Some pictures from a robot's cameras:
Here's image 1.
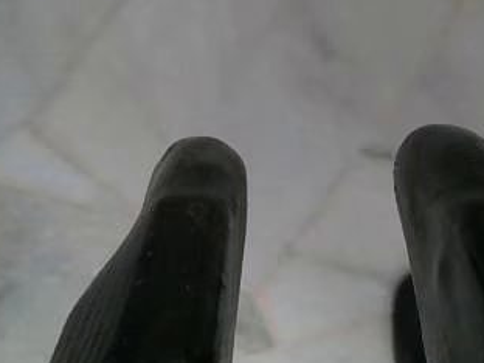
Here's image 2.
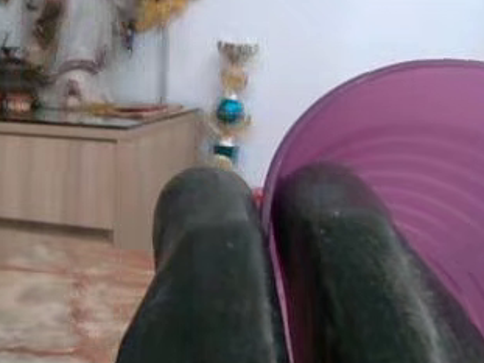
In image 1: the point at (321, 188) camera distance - 68.1 cm
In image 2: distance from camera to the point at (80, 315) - 70.0 cm
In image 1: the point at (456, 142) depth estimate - 9.4 cm
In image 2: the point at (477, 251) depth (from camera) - 14.0 cm
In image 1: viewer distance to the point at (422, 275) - 9.5 cm
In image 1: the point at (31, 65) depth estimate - 74.8 cm
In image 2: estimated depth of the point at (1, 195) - 109.9 cm
